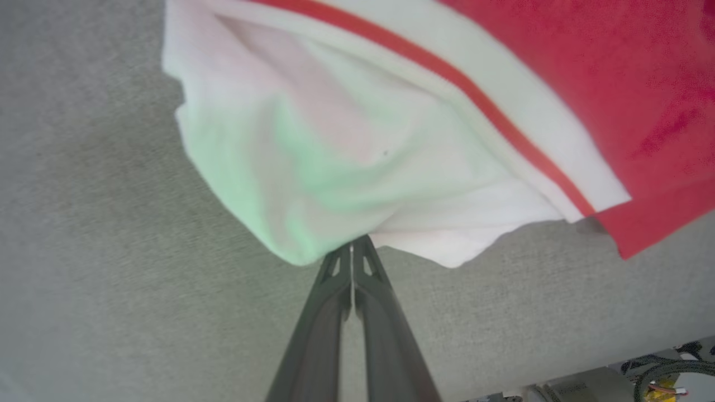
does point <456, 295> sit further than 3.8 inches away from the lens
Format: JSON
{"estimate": true}
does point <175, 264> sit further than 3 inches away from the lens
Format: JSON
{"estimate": true}
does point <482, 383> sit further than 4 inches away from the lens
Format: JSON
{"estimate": true}
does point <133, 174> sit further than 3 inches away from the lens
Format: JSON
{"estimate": true}
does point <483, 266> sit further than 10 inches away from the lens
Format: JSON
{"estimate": false}
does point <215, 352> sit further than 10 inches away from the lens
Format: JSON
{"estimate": false}
